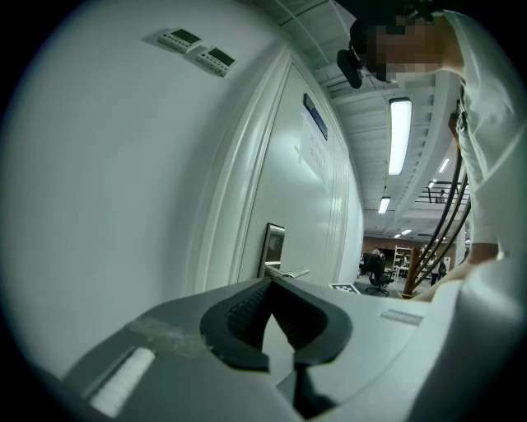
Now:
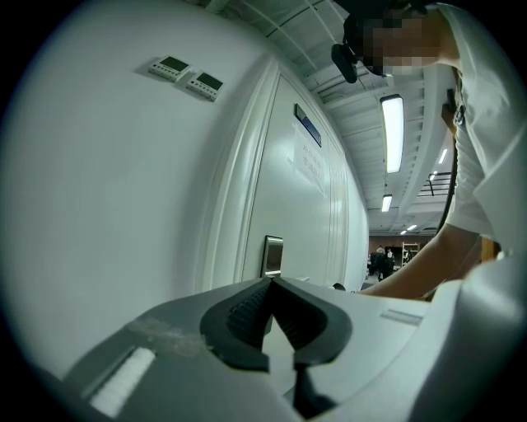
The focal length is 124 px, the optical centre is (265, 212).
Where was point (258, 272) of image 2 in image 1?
[257, 263]
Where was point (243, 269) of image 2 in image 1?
[241, 258]
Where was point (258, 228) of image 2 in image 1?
[260, 217]
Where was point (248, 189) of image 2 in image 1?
[252, 173]
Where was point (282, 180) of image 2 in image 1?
[287, 168]
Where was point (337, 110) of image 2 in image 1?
[344, 106]
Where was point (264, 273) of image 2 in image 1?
[264, 263]
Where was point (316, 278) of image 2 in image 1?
[314, 274]
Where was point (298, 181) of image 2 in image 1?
[303, 172]
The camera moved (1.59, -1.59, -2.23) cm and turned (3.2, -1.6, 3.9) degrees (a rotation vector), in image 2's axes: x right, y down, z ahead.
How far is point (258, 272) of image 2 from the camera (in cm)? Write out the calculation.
Same point in image 1: (257, 263)
Lens distortion: small
With the camera's turn undone = (257, 263) rotated by (-3.2, 1.6, -3.9) degrees = (264, 272)
Disparity in x = 264 - 258 = 6 px, too small to triangulate
Depth ≈ 31.6 cm
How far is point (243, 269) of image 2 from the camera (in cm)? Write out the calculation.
Same point in image 1: (241, 258)
Lens distortion: small
With the camera's turn undone = (241, 258) rotated by (-3.2, 1.6, -3.9) degrees = (248, 267)
Disparity in x = 248 - 243 = 5 px, too small to triangulate
Depth ≈ 28.4 cm
